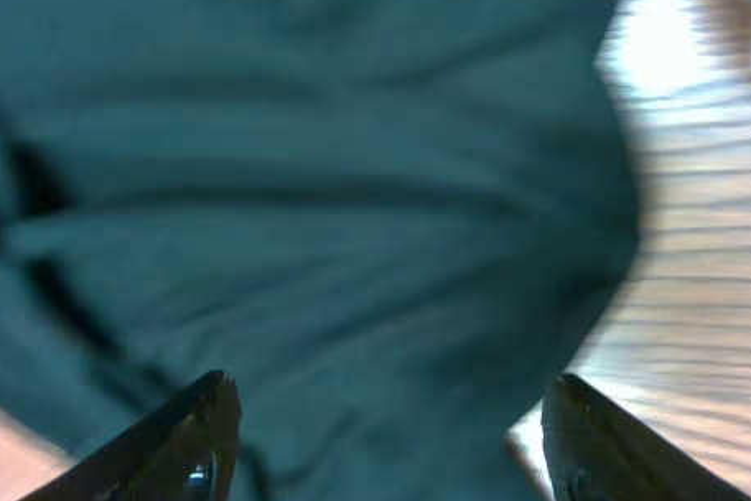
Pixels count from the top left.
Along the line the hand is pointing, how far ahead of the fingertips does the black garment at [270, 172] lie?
17.0cm
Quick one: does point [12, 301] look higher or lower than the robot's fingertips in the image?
Higher
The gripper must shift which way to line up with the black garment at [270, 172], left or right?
Left
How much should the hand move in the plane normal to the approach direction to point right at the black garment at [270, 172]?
5.8cm left; 2.2cm down
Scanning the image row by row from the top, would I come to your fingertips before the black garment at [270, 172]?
No
